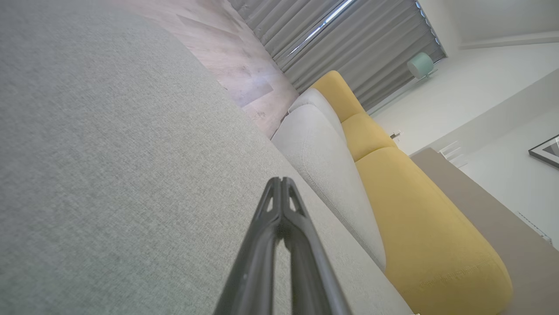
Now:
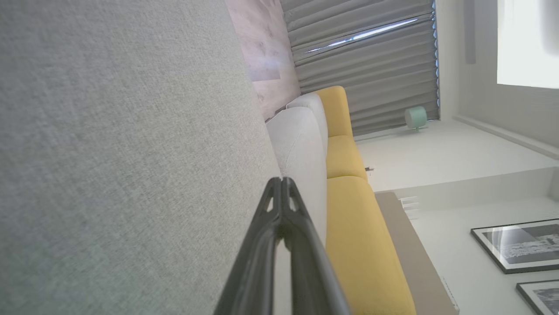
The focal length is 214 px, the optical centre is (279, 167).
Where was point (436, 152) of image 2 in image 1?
[457, 89]
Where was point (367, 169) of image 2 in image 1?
[392, 136]
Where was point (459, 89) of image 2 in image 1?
[452, 18]
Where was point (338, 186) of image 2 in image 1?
[369, 163]
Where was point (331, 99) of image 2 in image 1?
[329, 86]
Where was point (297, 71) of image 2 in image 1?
[287, 76]
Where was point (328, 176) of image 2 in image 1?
[355, 159]
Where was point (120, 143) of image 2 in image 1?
[128, 190]
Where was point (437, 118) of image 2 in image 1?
[444, 56]
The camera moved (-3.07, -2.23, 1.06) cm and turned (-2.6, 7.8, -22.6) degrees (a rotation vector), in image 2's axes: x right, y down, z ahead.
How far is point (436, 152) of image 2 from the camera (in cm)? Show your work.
In image 1: (457, 89)
Lens distortion: too large to triangulate
Depth: about 233.9 cm
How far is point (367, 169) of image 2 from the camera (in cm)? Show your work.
In image 1: (392, 136)
Lens distortion: small
Without the rotation = (392, 136) rotated by (2.6, -7.8, 22.6) degrees = (363, 166)
Shift in x = 363 - 367 = -4 px, too small to triangulate
Depth: about 241.7 cm
